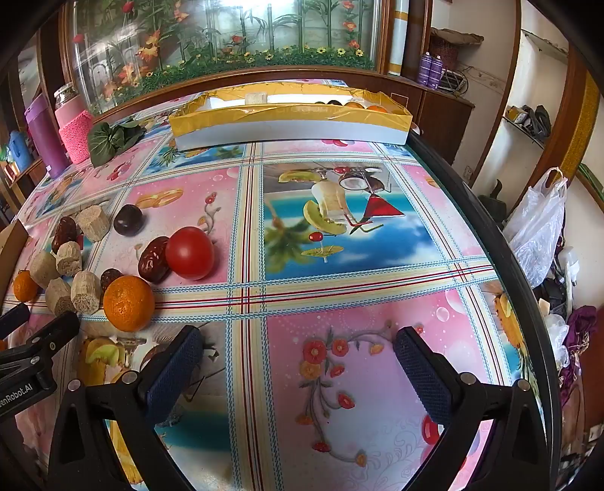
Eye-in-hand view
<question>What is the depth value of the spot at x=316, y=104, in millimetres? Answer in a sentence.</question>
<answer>From where the picture was taken, the spot at x=316, y=104 is about 204 mm away.</answer>
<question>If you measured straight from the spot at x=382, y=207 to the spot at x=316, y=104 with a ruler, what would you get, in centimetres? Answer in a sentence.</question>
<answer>In the real scene, the spot at x=382, y=207 and the spot at x=316, y=104 are separated by 13.4 cm, point to point.</answer>
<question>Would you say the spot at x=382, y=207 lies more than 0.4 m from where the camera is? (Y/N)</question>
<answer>N.</answer>
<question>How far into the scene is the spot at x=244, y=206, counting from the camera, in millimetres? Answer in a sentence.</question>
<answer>The distance between the lens and the spot at x=244, y=206 is 173 mm.</answer>
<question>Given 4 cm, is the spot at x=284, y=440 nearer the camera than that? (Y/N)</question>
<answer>N.</answer>
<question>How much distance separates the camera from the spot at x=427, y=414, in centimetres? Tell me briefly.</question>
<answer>The spot at x=427, y=414 sits 8.5 cm from the camera.</answer>
